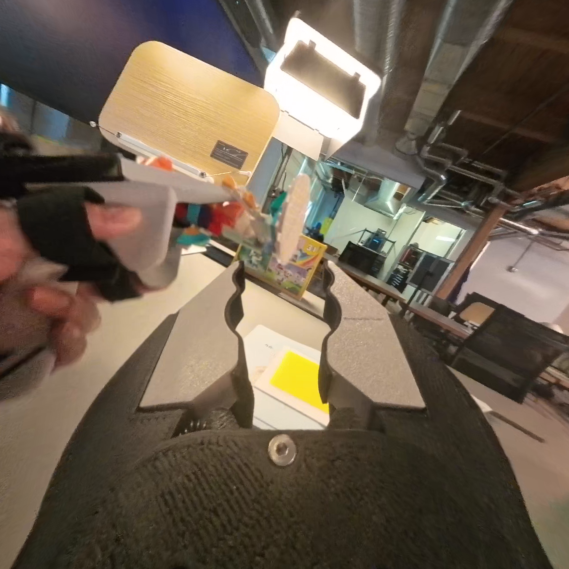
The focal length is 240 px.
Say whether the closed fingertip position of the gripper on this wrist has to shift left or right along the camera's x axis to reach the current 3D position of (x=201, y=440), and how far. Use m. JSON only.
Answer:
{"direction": "left", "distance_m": 0.018}

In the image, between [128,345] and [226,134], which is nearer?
[128,345]

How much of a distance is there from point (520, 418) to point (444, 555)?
2.247ft

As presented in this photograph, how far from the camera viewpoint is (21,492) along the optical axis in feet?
0.362

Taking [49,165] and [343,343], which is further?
[49,165]

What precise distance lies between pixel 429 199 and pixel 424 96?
2612mm

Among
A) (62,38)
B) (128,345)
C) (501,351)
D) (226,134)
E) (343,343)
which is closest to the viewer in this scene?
(343,343)

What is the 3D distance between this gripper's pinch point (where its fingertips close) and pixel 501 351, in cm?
221.6

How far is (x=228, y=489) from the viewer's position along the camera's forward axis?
0.045 meters

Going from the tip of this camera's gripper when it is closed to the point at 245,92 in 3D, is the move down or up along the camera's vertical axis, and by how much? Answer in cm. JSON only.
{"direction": "up", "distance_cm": 38.6}

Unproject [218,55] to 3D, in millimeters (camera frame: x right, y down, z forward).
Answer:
(-427, -1472, 1537)

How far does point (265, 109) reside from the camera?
494mm

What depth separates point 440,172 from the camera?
4.168m

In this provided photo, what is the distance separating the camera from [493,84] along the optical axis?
2.851 m

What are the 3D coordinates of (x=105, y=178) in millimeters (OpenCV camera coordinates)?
(-90, -54, 120)

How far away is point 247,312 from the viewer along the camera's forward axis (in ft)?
1.276

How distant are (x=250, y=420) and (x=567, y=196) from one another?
508.3 cm

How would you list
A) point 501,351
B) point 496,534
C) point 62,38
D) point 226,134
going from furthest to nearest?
point 501,351 > point 62,38 > point 226,134 > point 496,534

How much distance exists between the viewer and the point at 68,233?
0.106 meters

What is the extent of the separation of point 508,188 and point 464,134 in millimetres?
1188

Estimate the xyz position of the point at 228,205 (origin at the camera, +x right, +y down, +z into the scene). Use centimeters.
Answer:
(-3.8, -5.3, 16.1)

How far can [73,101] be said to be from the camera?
1079 millimetres

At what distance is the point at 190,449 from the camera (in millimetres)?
50

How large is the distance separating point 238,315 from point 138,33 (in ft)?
5.751

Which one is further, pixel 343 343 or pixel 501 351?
pixel 501 351

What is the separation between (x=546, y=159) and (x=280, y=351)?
499.6 centimetres

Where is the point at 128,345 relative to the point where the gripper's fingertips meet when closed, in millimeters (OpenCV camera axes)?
(-142, 69, 64)
